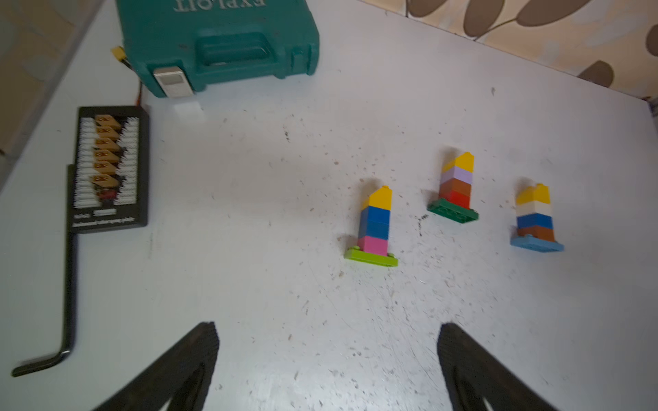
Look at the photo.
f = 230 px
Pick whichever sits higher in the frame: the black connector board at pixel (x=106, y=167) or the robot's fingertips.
the black connector board at pixel (x=106, y=167)
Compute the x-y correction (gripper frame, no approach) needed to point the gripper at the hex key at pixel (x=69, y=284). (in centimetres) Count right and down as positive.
(-27.7, 9.3)
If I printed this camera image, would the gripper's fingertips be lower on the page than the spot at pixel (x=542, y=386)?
nope
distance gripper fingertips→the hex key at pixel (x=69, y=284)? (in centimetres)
31.6
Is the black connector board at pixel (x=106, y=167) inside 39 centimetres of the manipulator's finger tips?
yep
